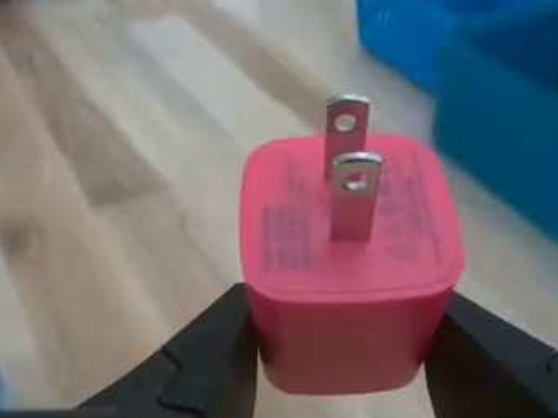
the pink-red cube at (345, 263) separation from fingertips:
31 mm
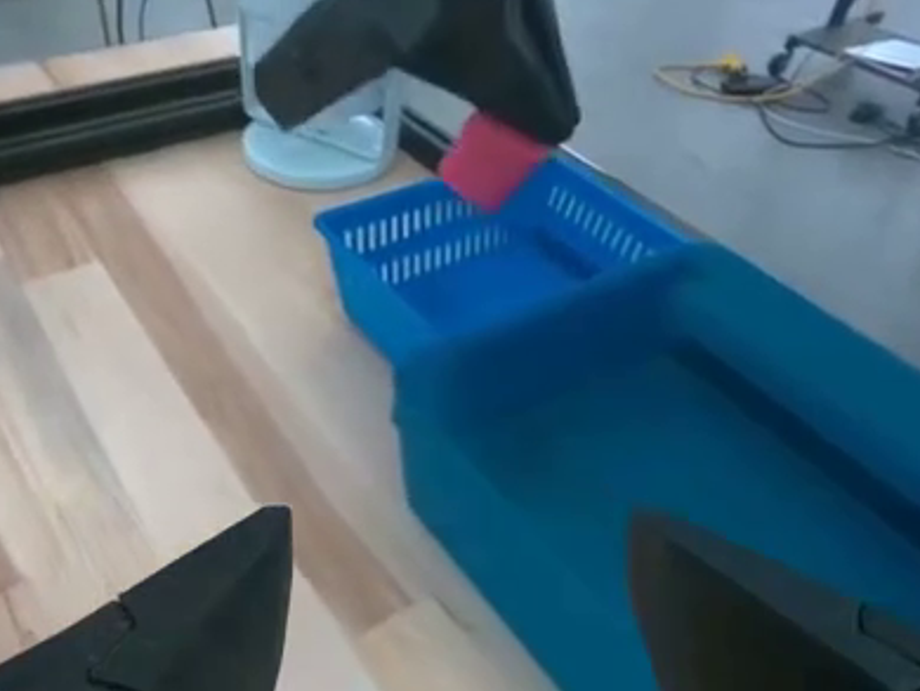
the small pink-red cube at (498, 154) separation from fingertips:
223 mm
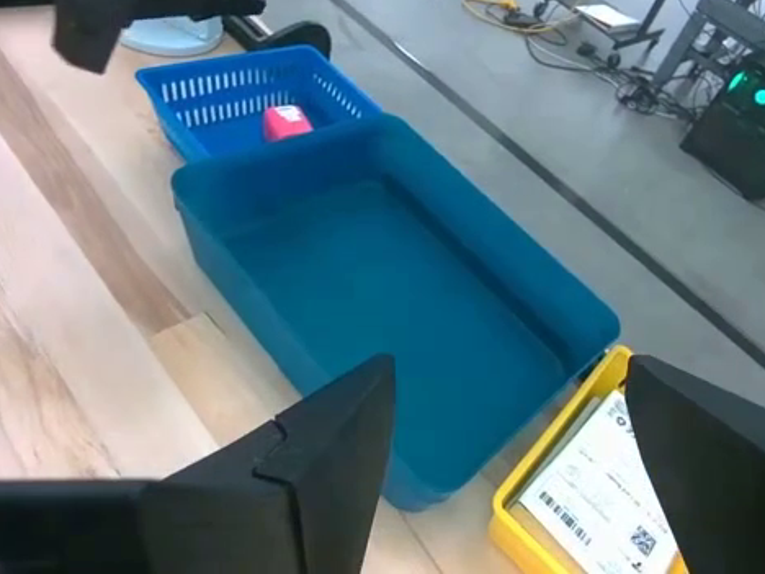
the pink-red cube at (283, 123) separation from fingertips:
383 mm
